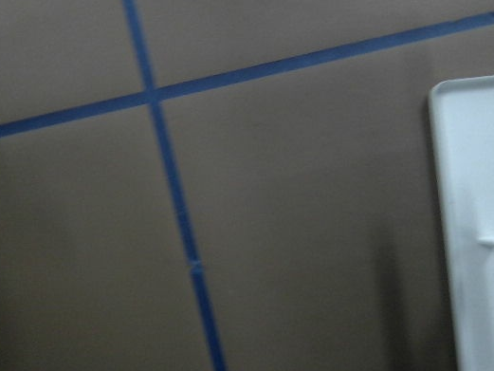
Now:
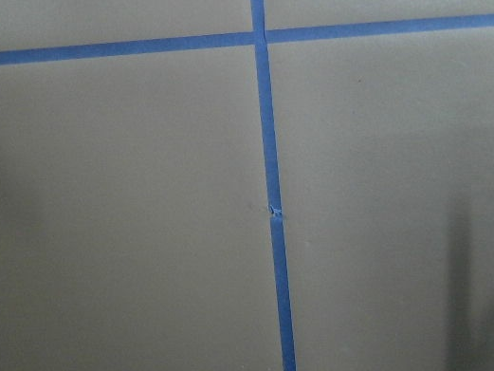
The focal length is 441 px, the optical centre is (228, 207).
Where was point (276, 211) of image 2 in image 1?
[194, 262]
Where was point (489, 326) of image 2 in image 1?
[431, 356]
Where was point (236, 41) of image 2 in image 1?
[130, 103]
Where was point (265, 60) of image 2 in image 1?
[162, 117]
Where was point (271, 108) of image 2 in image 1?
[174, 164]
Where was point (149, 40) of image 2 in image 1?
[47, 115]
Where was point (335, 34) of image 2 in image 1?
[227, 82]
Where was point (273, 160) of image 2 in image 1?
[183, 215]
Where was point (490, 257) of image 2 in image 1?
[421, 284]
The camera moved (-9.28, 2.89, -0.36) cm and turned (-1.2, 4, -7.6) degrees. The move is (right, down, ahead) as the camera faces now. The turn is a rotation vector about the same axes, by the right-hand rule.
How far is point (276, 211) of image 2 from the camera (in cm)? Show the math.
Same point in image 1: (194, 262)
Lens distortion: small
Corrected for the turn = (194, 262) rotated by (1.2, -4, 7.6) degrees = (157, 246)
Shift in x = 157 - 276 = -119 px
Pixels from centre = 157 - 228 = -71 px
Depth = (focal length × move right - pixels from centre × move ahead) / shift = (441 × (-9.28) - (-71) × (-0.36)) / (-119) = (-4092.48 - 25.56) / (-119) = -4118.04 / (-119) = 34.6 cm
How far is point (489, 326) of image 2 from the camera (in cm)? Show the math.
Same point in image 1: (431, 356)
Lens distortion: small
Corrected for the turn = (431, 356) rotated by (1.2, -4, 7.6) degrees = (374, 365)
Shift in x = 374 - 489 = -115 px
Pixels from centre = 374 - 228 = 146 px
Depth = (focal length × move right - pixels from centre × move ahead) / shift = (441 × (-9.28) - 146 × (-0.36)) / (-115) = (-4092.48 - (-52.56)) / (-115) = -4039.92 / (-115) = 35.1 cm
